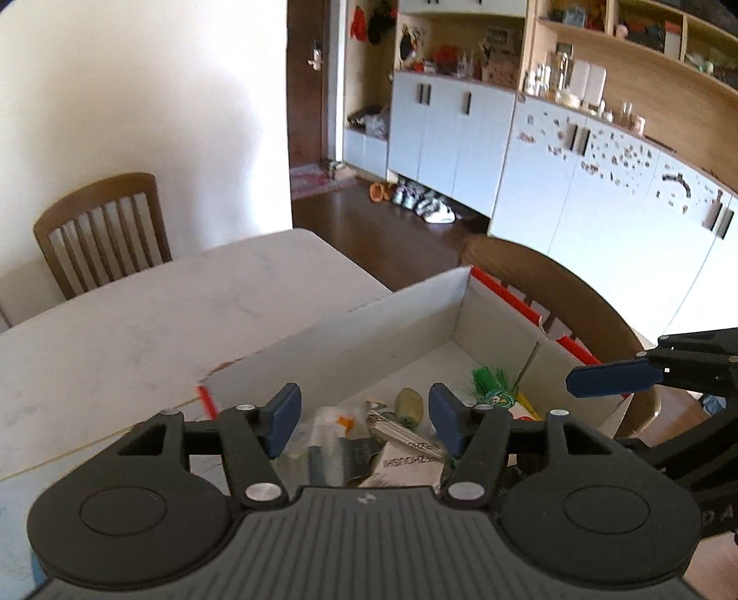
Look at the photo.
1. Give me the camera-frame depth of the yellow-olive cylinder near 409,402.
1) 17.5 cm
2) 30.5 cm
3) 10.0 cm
2
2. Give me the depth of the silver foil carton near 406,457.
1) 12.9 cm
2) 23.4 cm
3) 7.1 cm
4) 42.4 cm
2
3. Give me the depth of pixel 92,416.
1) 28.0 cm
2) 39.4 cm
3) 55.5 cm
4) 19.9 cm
1
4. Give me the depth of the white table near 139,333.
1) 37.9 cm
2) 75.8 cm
1
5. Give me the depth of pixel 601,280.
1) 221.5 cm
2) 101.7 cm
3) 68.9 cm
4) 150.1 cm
4
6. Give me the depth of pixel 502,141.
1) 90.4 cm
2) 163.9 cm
2
